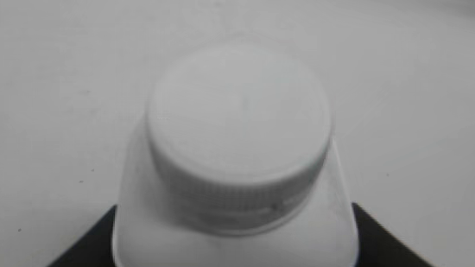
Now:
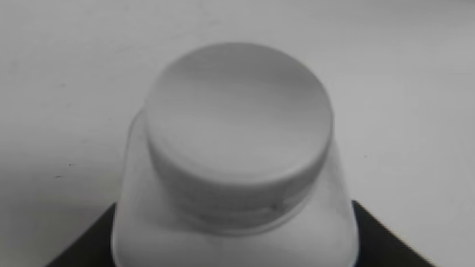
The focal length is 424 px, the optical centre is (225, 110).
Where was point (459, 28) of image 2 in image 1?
out of view
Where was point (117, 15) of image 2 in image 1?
[144, 30]
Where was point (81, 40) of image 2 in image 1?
[109, 54]
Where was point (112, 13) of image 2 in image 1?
[140, 28]
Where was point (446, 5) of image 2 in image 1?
[472, 30]
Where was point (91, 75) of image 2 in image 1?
[118, 89]
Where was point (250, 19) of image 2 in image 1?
[275, 38]
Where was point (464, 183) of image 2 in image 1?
out of view
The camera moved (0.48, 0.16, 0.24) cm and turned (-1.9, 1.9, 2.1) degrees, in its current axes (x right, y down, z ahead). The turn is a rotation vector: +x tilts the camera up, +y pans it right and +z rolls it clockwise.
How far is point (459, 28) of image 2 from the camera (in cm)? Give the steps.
In image 1: out of view, so can't triangulate
Depth ≈ 26.0 cm
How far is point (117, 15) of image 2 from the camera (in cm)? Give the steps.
In image 1: (144, 30)
Lens distortion: small
Without the rotation = (144, 30) rotated by (1.9, -1.9, -2.1) degrees = (126, 18)
Shift in x = 126 - 117 = 9 px, too small to triangulate
Depth ≈ 25.8 cm
